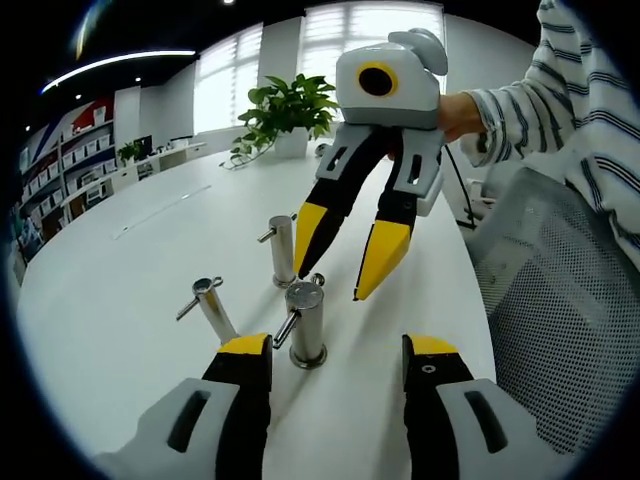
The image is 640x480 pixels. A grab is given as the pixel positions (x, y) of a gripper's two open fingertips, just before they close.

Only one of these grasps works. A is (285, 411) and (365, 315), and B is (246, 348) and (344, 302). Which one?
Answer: B

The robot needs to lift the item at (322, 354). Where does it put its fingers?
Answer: [[281, 305], [330, 362]]

